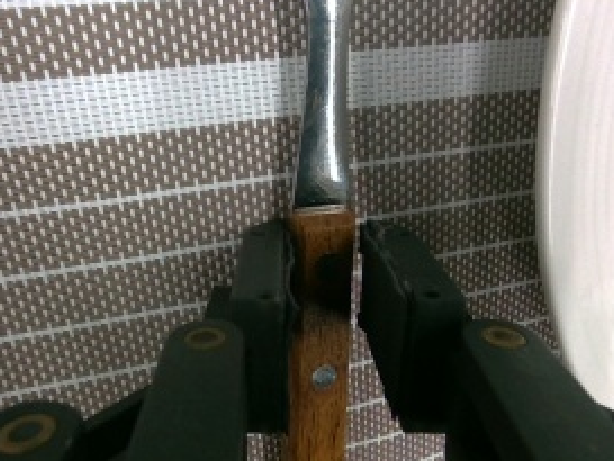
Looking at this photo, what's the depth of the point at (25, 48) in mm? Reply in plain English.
It's 80 mm away.
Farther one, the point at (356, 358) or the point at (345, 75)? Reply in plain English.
The point at (356, 358) is the farther one.
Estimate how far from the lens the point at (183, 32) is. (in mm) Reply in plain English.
It's about 87 mm away.
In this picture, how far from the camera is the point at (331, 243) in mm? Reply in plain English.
I'd estimate 88 mm.
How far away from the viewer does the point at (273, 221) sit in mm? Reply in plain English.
Estimated at 90 mm.
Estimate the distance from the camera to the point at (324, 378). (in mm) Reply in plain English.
I'd say 94 mm.
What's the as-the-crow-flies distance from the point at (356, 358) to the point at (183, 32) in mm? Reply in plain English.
I get 75 mm.
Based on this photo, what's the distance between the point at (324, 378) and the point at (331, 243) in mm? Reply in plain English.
~27 mm
